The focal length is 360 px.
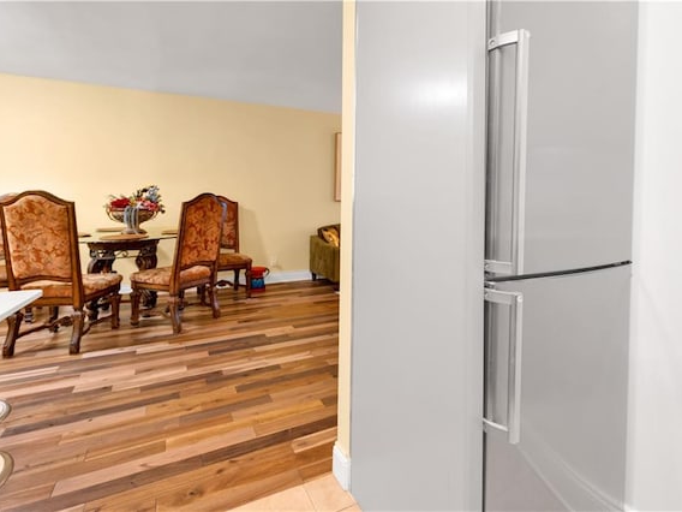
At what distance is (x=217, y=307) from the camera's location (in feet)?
11.9

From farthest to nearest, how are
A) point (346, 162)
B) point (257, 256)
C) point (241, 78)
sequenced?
point (257, 256), point (241, 78), point (346, 162)

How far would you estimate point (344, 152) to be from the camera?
1.37 m

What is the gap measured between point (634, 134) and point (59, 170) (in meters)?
5.12

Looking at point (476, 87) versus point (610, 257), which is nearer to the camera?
point (476, 87)

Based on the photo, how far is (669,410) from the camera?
3.50 ft

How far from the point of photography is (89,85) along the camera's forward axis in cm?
415

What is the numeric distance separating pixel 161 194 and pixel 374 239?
415 cm

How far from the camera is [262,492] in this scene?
139cm

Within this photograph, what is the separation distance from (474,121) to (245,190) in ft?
14.9

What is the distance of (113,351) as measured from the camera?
274cm

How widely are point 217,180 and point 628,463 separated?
478 cm

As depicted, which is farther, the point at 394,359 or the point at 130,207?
the point at 130,207

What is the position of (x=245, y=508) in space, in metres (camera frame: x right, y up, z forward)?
(-0.34, -0.91, 1.32)

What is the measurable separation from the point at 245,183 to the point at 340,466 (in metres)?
4.22

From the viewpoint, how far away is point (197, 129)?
15.3ft

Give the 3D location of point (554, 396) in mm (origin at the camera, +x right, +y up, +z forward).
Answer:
(566, -371, 967)

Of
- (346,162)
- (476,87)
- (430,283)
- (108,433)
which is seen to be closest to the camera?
(476,87)

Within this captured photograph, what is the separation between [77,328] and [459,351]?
2.92 m

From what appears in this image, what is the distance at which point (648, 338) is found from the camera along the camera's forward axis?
3.60 feet

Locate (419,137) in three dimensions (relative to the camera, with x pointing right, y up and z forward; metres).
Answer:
(0.21, 0.32, 0.98)

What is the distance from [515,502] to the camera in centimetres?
90
